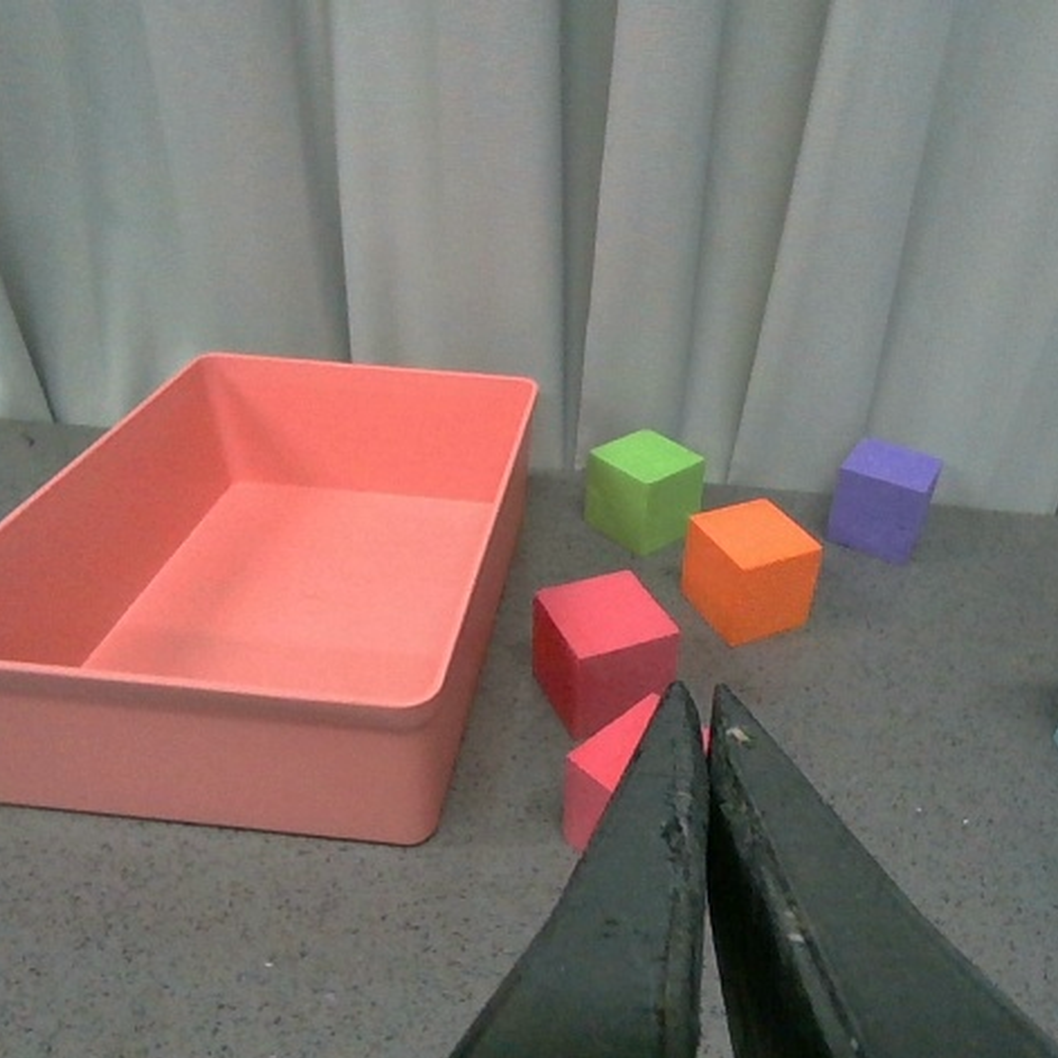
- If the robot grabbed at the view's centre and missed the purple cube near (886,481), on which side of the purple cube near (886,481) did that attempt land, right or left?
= left
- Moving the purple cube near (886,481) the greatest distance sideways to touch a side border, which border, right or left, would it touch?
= left
